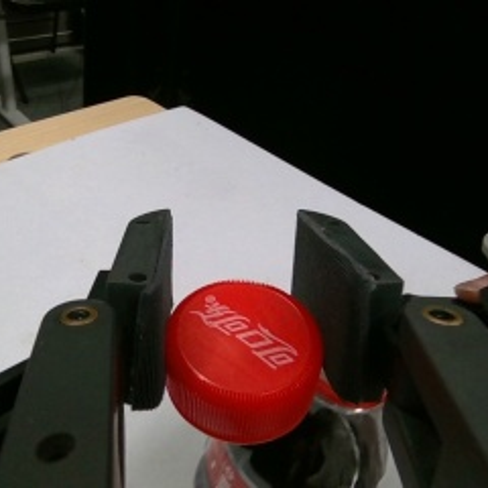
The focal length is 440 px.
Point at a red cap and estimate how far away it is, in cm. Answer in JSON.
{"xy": [242, 348], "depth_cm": 8.3}
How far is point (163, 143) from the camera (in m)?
0.569
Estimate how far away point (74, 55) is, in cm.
227.6
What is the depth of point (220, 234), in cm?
45.3
